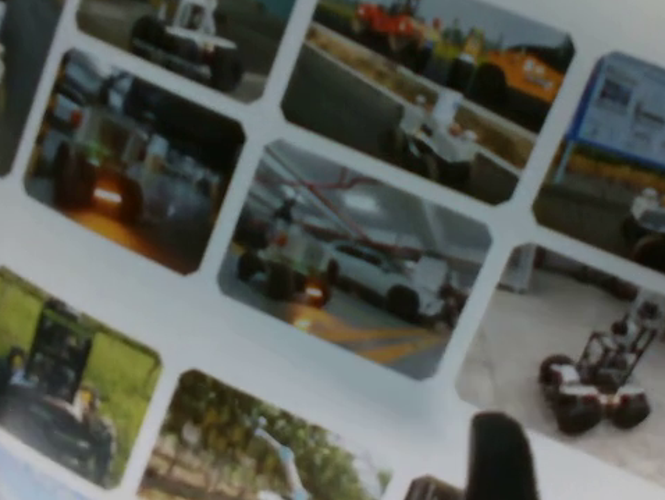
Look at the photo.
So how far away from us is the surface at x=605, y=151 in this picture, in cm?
14.9

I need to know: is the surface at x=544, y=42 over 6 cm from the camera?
Yes

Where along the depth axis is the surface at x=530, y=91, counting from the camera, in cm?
15.3

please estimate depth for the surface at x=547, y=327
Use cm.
15.2

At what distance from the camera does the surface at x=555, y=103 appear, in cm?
15.1

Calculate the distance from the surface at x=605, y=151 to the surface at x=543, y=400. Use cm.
4.6

